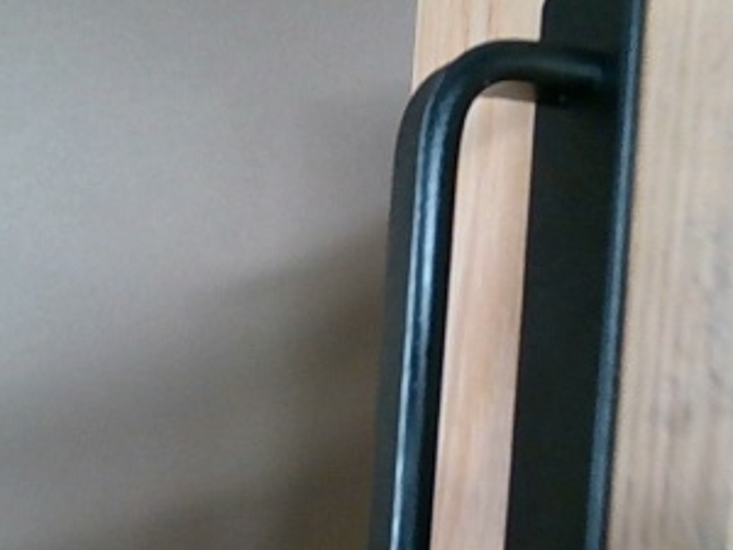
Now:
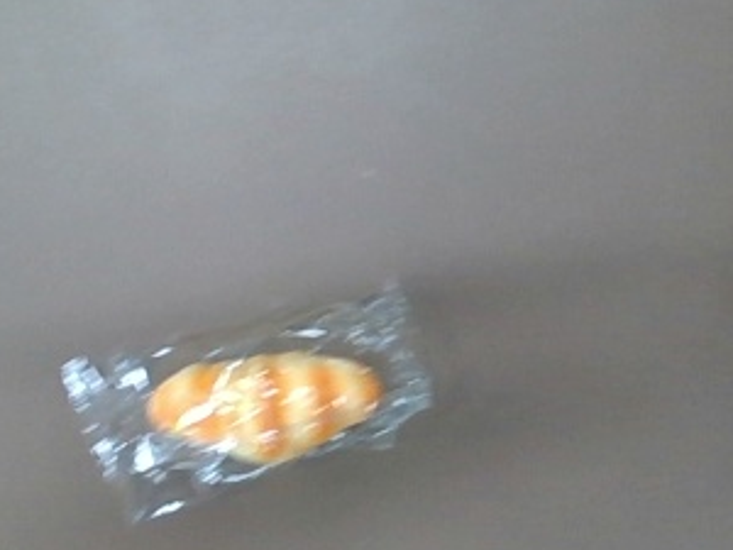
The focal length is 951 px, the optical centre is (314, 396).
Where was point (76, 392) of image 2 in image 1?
out of view
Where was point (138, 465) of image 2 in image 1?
out of view
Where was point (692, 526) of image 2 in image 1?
out of view
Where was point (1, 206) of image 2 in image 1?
out of view
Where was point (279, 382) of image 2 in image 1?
out of view
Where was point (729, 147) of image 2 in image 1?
[109, 543]
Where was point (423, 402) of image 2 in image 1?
out of view
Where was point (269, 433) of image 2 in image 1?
out of view
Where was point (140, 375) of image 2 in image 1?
out of view
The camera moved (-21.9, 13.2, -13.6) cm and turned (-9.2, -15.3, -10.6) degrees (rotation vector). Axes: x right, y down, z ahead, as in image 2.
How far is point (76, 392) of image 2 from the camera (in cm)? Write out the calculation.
Match in image 1: out of view, so can't triangulate
Depth by eye ≈ 56.0 cm
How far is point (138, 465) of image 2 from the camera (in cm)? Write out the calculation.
Match in image 1: out of view, so can't triangulate
Depth by eye ≈ 56.9 cm
